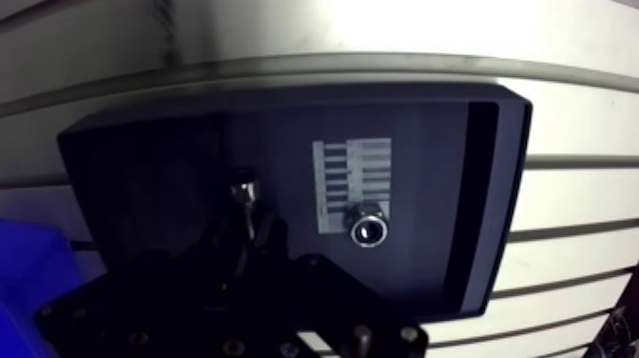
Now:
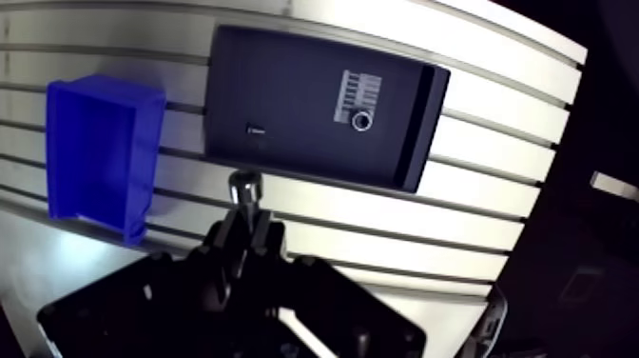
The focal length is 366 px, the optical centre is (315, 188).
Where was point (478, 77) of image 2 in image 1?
[567, 86]
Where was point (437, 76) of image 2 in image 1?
[505, 116]
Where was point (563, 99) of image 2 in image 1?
out of view
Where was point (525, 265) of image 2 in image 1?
hidden
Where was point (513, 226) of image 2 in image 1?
[617, 280]
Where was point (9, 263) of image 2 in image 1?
out of view
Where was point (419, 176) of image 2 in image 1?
[489, 287]
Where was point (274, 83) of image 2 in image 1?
[195, 194]
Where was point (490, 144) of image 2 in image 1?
[590, 190]
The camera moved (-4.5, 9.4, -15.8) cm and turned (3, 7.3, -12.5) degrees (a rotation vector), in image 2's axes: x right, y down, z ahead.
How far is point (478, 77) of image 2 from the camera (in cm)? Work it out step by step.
Same point in image 1: (567, 86)
Lens distortion: too large to triangulate
Depth by eye ≈ 32.8 cm
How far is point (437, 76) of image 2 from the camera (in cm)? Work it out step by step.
Same point in image 1: (505, 116)
Lens distortion: too large to triangulate
Depth by eye ≈ 30.2 cm
